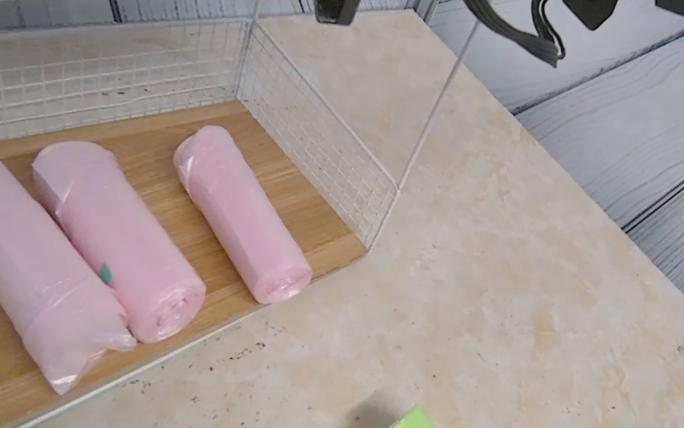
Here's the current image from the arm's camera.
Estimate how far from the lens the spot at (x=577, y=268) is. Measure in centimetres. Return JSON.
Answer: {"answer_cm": 60.4}
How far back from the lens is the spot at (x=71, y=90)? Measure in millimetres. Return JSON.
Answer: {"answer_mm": 500}
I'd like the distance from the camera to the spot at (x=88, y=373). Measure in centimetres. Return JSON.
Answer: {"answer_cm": 34.0}
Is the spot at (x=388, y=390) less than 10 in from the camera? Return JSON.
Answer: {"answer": false}
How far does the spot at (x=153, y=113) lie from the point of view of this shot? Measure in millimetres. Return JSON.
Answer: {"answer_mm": 509}
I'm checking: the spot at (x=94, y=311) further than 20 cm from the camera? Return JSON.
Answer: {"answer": true}
